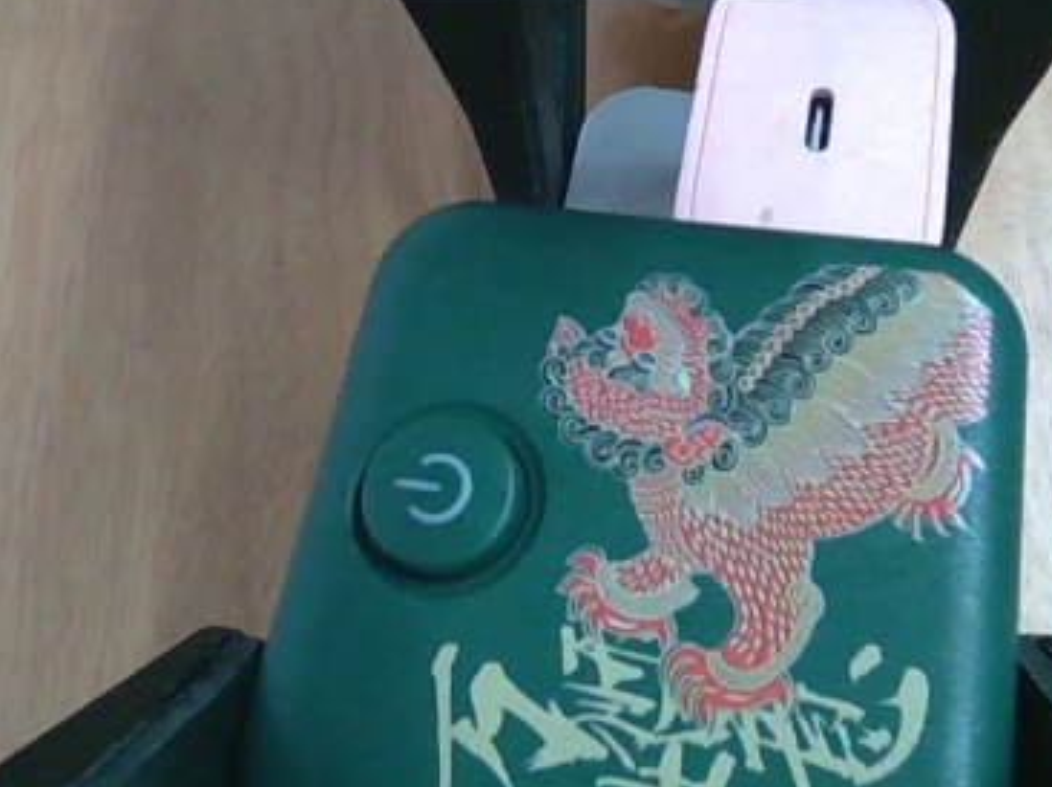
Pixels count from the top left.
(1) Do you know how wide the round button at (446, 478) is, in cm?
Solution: About 1.3 cm
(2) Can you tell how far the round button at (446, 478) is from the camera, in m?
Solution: About 0.084 m
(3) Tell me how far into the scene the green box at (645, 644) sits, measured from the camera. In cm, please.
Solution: About 8.0 cm
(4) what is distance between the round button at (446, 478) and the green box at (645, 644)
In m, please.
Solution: About 0.019 m
